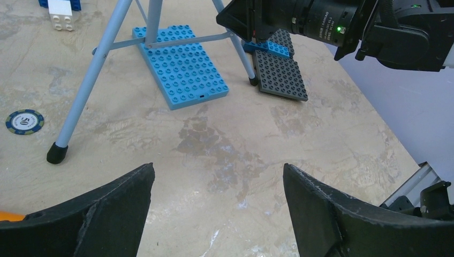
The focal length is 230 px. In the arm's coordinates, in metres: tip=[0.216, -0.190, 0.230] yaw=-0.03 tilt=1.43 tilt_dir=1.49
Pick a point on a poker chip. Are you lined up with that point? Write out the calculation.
Poker chip: pixel (25, 120)
Going straight down, the gripper lands at: (166, 228)
Offset right in the image ~ -0.212 m
Offset up in the image ~ 0.123 m
Image right, in the arm's axes = (cos(yaw), sin(yaw)) = (cos(-0.03), sin(-0.03)) = (1.000, -0.030)
Image up, in the arm's axes = (-sin(yaw), cos(yaw)) = (0.030, 1.000)
Move = offset right * image right + offset up * image up = -0.212 * (1.000, -0.030) + 0.123 * (0.030, 1.000) = (-0.208, 0.129) m
Target = tip + move = (0.216, -0.190) + (-0.208, 0.129) = (0.008, -0.061) m
Length of the move = sqrt((-0.208)**2 + 0.129**2) = 0.245 m
Lined up (within 0.02 m)? 0.245 >= 0.02, so no
